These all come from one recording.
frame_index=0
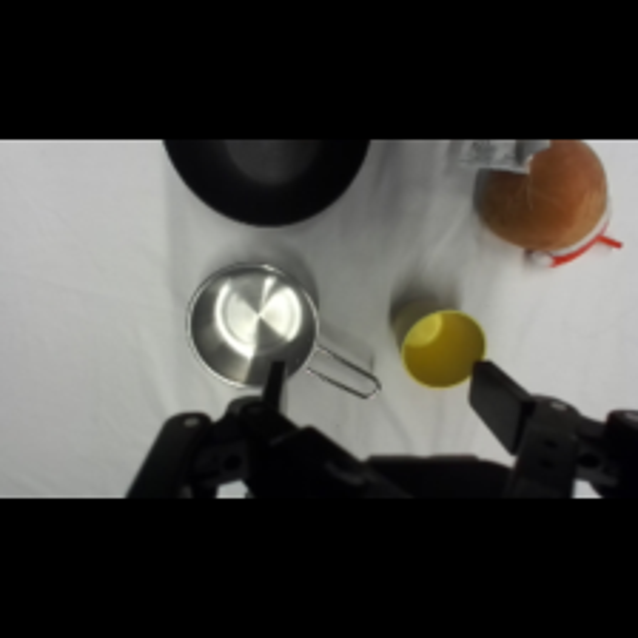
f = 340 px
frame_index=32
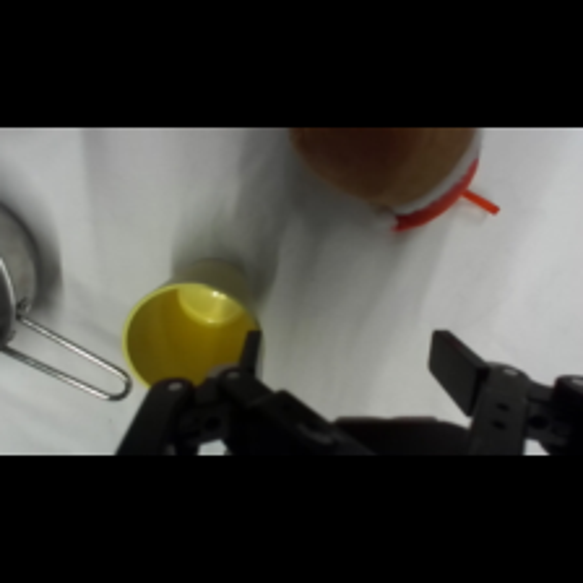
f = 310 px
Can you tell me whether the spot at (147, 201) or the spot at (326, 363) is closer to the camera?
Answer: the spot at (147, 201)
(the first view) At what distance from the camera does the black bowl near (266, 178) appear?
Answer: 35 cm
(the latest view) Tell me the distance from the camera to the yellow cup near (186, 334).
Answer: 24 cm
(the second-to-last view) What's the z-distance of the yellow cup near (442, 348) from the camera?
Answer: 38 cm
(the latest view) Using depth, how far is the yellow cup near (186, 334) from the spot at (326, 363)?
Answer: 12 cm
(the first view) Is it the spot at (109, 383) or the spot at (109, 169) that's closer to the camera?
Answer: the spot at (109, 169)
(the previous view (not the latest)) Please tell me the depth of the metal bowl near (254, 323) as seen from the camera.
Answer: 40 cm
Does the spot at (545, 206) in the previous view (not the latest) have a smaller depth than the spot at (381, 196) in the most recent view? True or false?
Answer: false
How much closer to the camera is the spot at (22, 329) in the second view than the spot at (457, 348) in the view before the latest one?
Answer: 11 cm
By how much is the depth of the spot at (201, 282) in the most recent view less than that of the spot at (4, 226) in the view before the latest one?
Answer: 19 cm
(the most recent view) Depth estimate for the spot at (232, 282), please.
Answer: 20 cm
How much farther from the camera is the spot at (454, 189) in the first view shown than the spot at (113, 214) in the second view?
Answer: 13 cm
